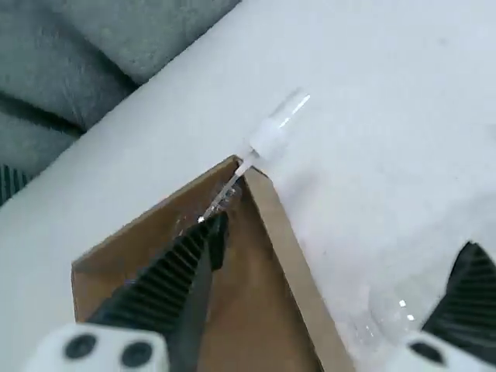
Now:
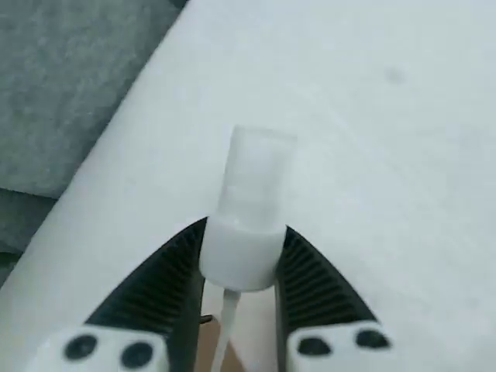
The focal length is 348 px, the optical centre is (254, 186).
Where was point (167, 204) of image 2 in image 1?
[241, 106]
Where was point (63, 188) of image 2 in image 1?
[147, 79]
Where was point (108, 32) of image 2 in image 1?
out of view
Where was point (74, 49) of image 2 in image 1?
out of view
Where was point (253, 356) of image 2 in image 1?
[288, 212]
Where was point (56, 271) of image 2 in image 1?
[124, 142]
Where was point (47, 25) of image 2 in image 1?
out of view
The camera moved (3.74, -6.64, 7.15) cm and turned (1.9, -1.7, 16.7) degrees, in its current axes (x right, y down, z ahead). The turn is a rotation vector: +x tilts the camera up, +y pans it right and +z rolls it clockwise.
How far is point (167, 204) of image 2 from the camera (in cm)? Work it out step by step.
In image 1: (241, 106)
Lens distortion: small
With the camera's turn undone = (241, 106) rotated by (-1.9, 1.7, -16.7) degrees = (231, 124)
Shift in y = 124 - 204 = -80 px
Pixels from centre = 124 - 186 = -62 px
Depth = (focal length · move down - pixels from centre · move ahead) / shift = (348 · (-6.64) - (-62) · 7.15) / (-80) = (-2310.72 - (-443.3)) / (-80) = -1867.42 / (-80) = 23.3 cm
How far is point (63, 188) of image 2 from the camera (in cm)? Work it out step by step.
In image 1: (147, 79)
Lens distortion: small
With the camera's turn undone = (147, 79) rotated by (-1.9, 1.7, -16.7) degrees = (135, 125)
Shift in x = 135 - 63 = 72 px
Pixels from centre = 135 - 254 = -119 px
Depth = (focal length · move right - pixels from centre · move ahead) / shift = (348 · 3.74 - (-119) · 7.15) / 72 = (1301.52 - (-850.85)) / 72 = 2152.37 / 72 = 29.9 cm
